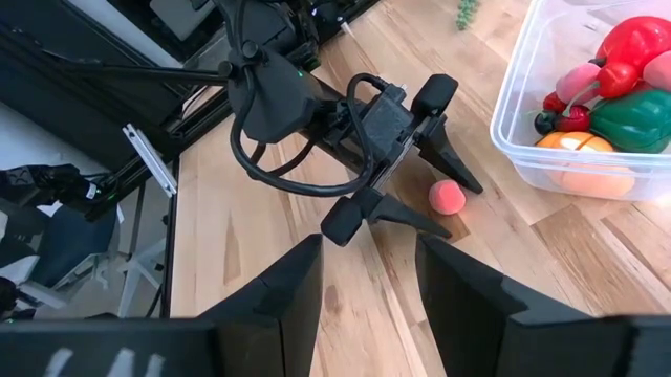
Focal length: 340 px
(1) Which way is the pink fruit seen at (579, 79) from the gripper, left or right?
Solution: The pink fruit seen at (579, 79)? right.
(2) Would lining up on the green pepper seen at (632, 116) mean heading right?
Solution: Yes
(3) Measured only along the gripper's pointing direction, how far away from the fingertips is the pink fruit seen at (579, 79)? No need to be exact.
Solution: About 8 in along the axis.
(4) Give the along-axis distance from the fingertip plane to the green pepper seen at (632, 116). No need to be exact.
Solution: About 6 in along the axis.
